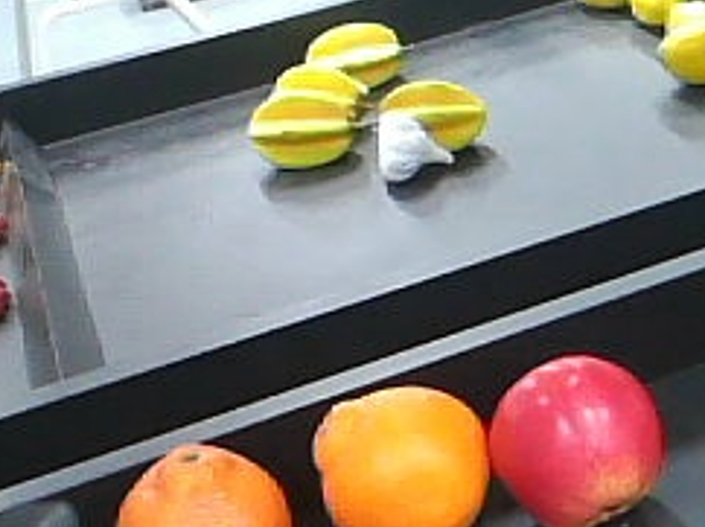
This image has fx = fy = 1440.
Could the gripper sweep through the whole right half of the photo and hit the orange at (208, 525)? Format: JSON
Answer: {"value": "no"}
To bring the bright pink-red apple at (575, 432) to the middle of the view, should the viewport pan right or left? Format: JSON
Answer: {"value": "right"}
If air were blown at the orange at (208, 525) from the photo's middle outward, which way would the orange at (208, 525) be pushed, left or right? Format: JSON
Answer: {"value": "left"}
